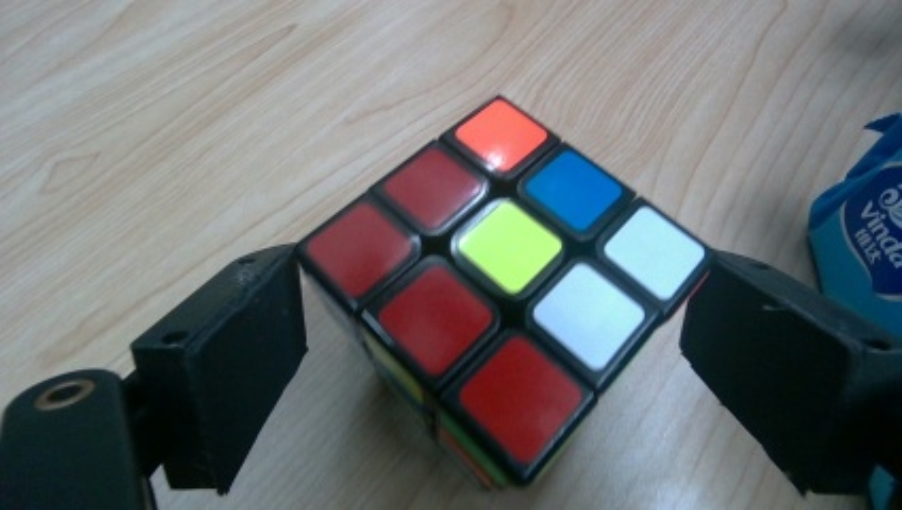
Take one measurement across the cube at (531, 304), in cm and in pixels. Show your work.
True size ≈ 5.2 cm
Endpoints: (396, 169), (611, 384)
Size in pixels = √((611 − 396)² + (384 − 169)²) = 304 px
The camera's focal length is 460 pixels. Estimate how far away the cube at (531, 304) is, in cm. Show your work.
Depth = focal length × true size / size in pixels = 460 × 5.2 / 304 = 7.9 cm
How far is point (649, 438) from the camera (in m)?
0.121
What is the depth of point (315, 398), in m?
0.124
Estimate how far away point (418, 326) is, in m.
0.076
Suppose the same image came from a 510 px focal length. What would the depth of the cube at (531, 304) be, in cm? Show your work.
Depth = focal length × true size / size in pixels = 510 × 5.2 / 304 = 8.7 cm
